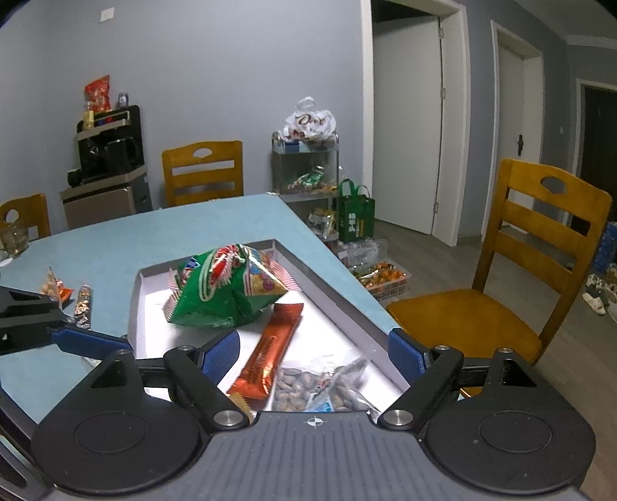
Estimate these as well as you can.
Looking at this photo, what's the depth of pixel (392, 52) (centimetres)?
204.3

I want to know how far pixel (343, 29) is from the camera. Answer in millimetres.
1329

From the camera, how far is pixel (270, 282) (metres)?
0.255

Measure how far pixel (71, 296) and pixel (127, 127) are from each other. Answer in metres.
1.322

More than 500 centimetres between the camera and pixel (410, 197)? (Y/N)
N.

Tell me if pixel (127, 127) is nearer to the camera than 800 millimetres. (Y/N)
N.

